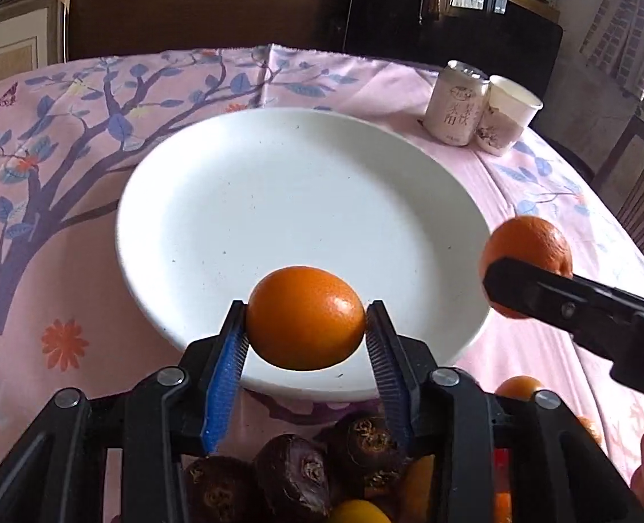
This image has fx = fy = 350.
1. Do you think the point at (515, 126) or the point at (233, 494) is closer to the camera?
The point at (233, 494)
2. From the camera, how far is the point at (307, 418)? I need it in mm.
171 mm
3. Say the depth of the point at (398, 230). I need it in mm.
265 mm
4. What's farther from the viewpoint: the point at (251, 174) or the point at (142, 256)?
The point at (251, 174)
5. More than 200 mm between the camera and the point at (284, 507)? (Y/N)
N
6. Roughly how far is the point at (398, 230) from the point at (251, 174) in the actual scene? I need it in mm.
123 mm
